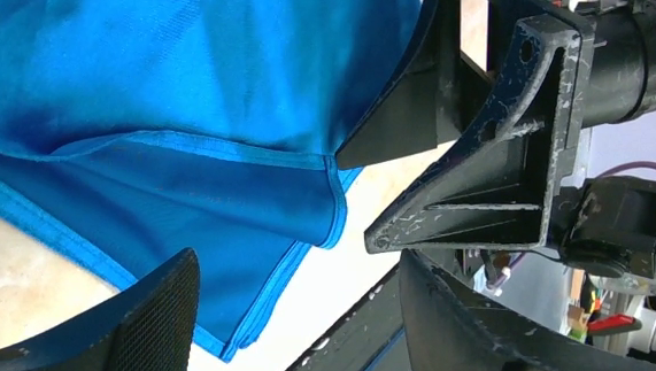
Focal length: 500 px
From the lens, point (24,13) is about 16.3 centimeters away.
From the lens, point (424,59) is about 26.8 centimeters away.
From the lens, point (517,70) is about 19.0 centimeters away.
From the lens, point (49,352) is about 7.2 centimeters away.
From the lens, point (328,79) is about 28.8 centimeters away.
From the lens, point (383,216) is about 23.2 centimeters away.
